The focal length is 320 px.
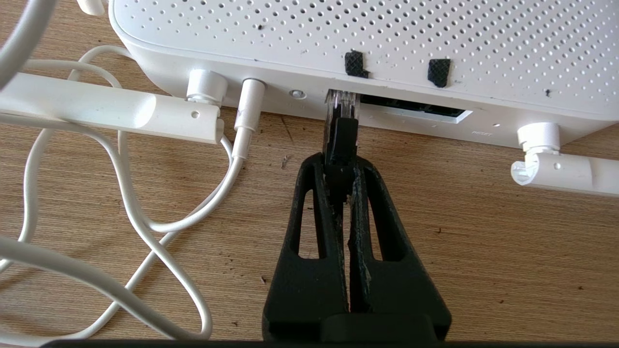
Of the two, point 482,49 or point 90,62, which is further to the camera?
point 90,62

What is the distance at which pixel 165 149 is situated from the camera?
5.30 inches

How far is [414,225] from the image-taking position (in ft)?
0.450

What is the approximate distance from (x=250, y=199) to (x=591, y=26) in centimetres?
15.5

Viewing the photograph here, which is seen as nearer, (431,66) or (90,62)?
(431,66)

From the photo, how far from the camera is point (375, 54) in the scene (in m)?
0.113

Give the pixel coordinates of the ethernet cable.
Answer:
(341, 140)

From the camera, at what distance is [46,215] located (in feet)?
0.406

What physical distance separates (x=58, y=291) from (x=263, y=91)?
0.108 meters

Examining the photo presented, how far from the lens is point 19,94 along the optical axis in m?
0.107

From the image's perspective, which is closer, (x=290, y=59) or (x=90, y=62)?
(x=290, y=59)

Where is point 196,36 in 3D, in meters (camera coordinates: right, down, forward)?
(-0.040, -0.050, 0.108)

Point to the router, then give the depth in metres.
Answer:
[338,44], 0.112 metres

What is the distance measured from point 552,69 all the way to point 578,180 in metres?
0.044

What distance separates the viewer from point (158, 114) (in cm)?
10.9

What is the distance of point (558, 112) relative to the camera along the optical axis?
0.388ft

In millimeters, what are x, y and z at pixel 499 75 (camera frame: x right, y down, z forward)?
(70, -40, 117)

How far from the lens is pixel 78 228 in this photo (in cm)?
12.3

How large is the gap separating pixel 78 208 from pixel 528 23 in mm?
193
